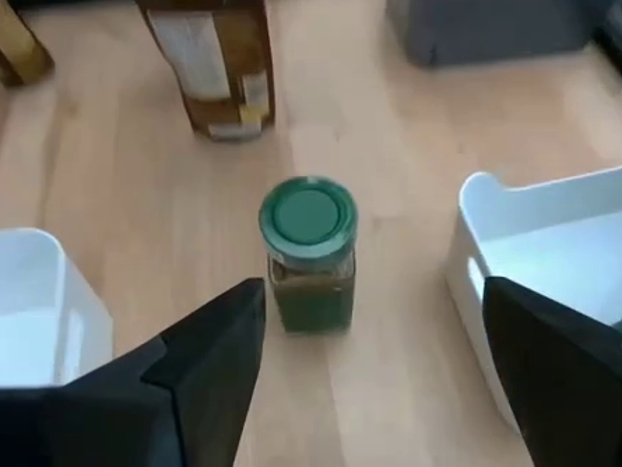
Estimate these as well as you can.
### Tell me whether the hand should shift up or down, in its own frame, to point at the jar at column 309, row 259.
down

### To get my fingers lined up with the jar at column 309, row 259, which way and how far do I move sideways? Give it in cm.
2.1 cm to the left

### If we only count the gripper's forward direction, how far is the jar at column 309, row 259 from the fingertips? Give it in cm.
8.1 cm

